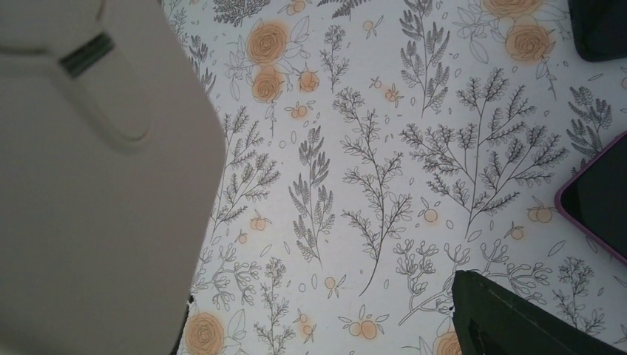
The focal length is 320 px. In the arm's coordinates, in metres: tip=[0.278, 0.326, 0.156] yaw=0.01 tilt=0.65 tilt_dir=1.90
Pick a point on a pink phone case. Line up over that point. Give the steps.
Pink phone case: at (591, 234)
Going straight down, the gripper lands at: (370, 259)
Gap right in the picture: about 0.135 m
Gap up in the picture: about 0.016 m
Picture right, in the arm's axes = (cos(yaw), sin(yaw)) = (cos(0.01), sin(0.01)) = (1.000, 0.010)
Picture up, in the arm's axes = (-sin(yaw), cos(yaw)) = (-0.010, 1.000)
Move = gap right * picture right + gap up * picture up = 0.135 * (1.000, 0.010) + 0.016 * (-0.010, 1.000) = (0.135, 0.017) m
Goal = tip + move = (0.278, 0.326) + (0.135, 0.017) = (0.413, 0.343) m
Distance to move = sqrt(0.135^2 + 0.017^2) = 0.136 m
Lined up before moving (within 0.02 m)? 0.136 >= 0.02, so no
